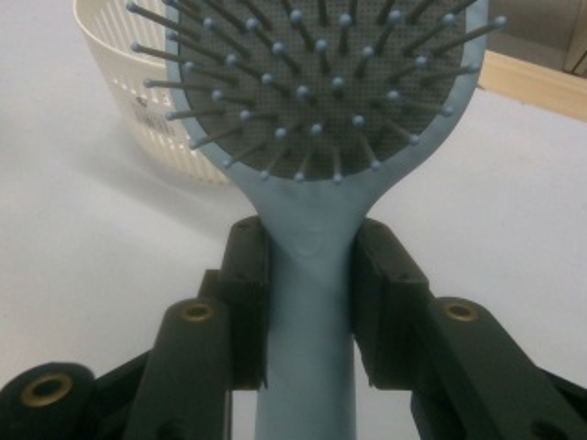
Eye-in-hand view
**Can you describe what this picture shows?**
A black robotic gripper holds a light blue hairbrush by its handle above a white surface, with a cream-coloured slotted basket behind it.

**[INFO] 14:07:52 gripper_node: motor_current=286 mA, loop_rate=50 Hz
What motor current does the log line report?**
286 mA

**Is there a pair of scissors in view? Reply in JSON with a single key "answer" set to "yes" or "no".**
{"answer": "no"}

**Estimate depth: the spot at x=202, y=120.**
It's about 86 mm away.

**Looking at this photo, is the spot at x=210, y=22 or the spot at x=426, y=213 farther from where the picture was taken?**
The spot at x=426, y=213 is further.

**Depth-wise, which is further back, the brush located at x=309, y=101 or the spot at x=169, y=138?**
The spot at x=169, y=138.

